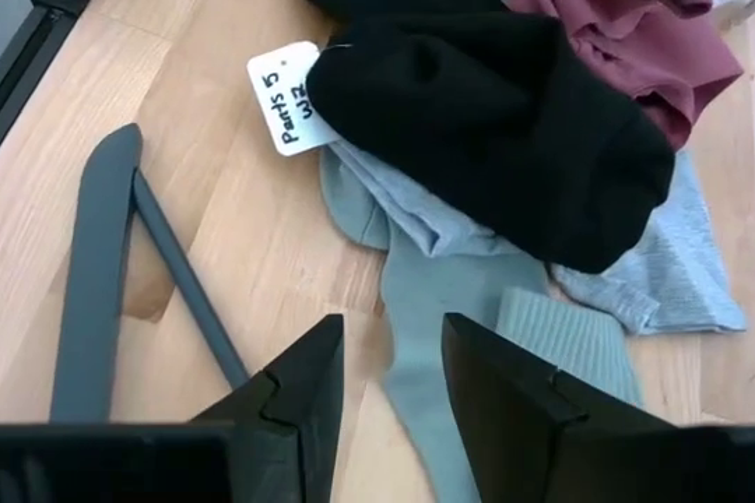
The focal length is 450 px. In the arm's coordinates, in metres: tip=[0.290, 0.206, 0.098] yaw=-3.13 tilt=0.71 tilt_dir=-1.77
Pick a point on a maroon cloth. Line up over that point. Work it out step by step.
Maroon cloth: pixel (657, 53)
Where the gripper would land: (329, 368)
Gap right in the image ≈ 0.167 m
Gap up in the image ≈ 0.162 m
Image right, in the arm's axes = (cos(yaw), sin(yaw)) = (cos(-3.13), sin(-3.13)) = (-1.000, -0.012)
Image up, in the arm's axes = (-sin(yaw), cos(yaw)) = (0.012, -1.000)
Move = gap right * image right + gap up * image up = 0.167 * (-1.000, -0.012) + 0.162 * (0.012, -1.000) = (-0.165, -0.164) m
Goal = tip + move = (0.290, 0.206) + (-0.165, -0.164) = (0.125, 0.042) m
Distance to move = sqrt((-0.165)^2 + (-0.164)^2) = 0.233 m
Already lined up (within 0.02 m)? 0.233 >= 0.02, so no
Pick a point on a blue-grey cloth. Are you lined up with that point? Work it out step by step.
Blue-grey cloth: pixel (490, 287)
Where the gripper would land: (329, 368)
Gap right in the image ≈ 0.079 m
Gap up in the image ≈ 0.041 m
Image right, in the arm's axes = (cos(yaw), sin(yaw)) = (cos(-3.13), sin(-3.13)) = (-1.000, -0.012)
Image up, in the arm's axes = (-sin(yaw), cos(yaw)) = (0.012, -1.000)
Move = gap right * image right + gap up * image up = 0.079 * (-1.000, -0.012) + 0.041 * (0.012, -1.000) = (-0.079, -0.042) m
Goal = tip + move = (0.290, 0.206) + (-0.079, -0.042) = (0.211, 0.164) m
Distance to move = sqrt((-0.079)^2 + (-0.042)^2) = 0.089 m
Lined up (within 0.02 m)? 0.089 >= 0.02, so no
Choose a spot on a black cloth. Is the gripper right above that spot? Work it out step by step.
Black cloth: pixel (464, 95)
Where the gripper would land: (329, 368)
Gap right in the image ≈ 0.040 m
Gap up in the image ≈ 0.097 m
Image right, in the arm's axes = (cos(yaw), sin(yaw)) = (cos(-3.13), sin(-3.13)) = (-1.000, -0.012)
Image up, in the arm's axes = (-sin(yaw), cos(yaw)) = (0.012, -1.000)
Move = gap right * image right + gap up * image up = 0.040 * (-1.000, -0.012) + 0.097 * (0.012, -1.000) = (-0.039, -0.097) m
Goal = tip + move = (0.290, 0.206) + (-0.039, -0.097) = (0.251, 0.109) m
Distance to move = sqrt((-0.039)^2 + (-0.097)^2) = 0.105 m
Lined up (within 0.02 m)? 0.105 >= 0.02, so no
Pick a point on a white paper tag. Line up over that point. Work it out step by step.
White paper tag: pixel (278, 69)
Where the gripper would land: (329, 368)
Gap right in the image ≈ -0.031 m
Gap up in the image ≈ 0.135 m
Image right, in the arm's axes = (cos(yaw), sin(yaw)) = (cos(-3.13), sin(-3.13)) = (-1.000, -0.012)
Image up, in the arm's axes = (-sin(yaw), cos(yaw)) = (0.012, -1.000)
Move = gap right * image right + gap up * image up = -0.031 * (-1.000, -0.012) + 0.135 * (0.012, -1.000) = (0.033, -0.135) m
Goal = tip + move = (0.290, 0.206) + (0.033, -0.135) = (0.323, 0.071) m
Distance to move = sqrt(0.033^2 + (-0.135)^2) = 0.139 m
Already lined up (within 0.02 m)? 0.139 >= 0.02, so no
